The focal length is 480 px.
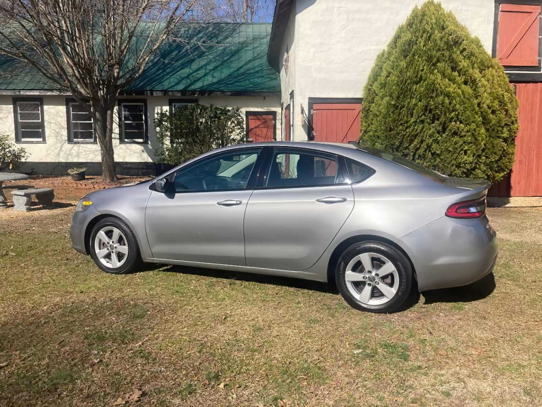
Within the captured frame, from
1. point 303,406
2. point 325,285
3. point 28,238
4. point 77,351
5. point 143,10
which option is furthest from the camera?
point 143,10

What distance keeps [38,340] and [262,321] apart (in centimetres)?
180

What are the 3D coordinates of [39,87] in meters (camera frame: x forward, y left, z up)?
(16.78, 8.16, 4.07)

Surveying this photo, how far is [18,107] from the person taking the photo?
17250 mm

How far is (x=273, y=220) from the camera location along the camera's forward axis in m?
4.56

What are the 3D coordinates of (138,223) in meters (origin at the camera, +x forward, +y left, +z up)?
(5.18, 1.44, -0.21)

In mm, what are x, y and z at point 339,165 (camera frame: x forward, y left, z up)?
(4508, -648, 360)

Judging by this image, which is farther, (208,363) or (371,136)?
(371,136)

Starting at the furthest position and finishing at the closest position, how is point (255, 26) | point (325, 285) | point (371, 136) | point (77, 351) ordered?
point (255, 26) > point (371, 136) > point (325, 285) > point (77, 351)

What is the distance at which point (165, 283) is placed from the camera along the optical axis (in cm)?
516

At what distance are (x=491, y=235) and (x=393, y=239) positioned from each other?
93 centimetres

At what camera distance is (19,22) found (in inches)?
450

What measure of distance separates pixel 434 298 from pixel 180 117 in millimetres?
12025

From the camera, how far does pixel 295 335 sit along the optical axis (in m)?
3.87

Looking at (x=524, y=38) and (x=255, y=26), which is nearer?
(x=524, y=38)

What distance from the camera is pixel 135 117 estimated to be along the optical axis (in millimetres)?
17219

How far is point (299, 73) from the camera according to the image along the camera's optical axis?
36.1ft

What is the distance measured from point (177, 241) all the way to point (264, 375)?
7.19ft

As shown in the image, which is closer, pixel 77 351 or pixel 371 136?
pixel 77 351

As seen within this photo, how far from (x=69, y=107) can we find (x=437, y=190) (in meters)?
16.1

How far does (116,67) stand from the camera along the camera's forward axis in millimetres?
13602

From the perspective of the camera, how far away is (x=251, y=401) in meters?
2.94

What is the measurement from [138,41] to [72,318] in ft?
52.1
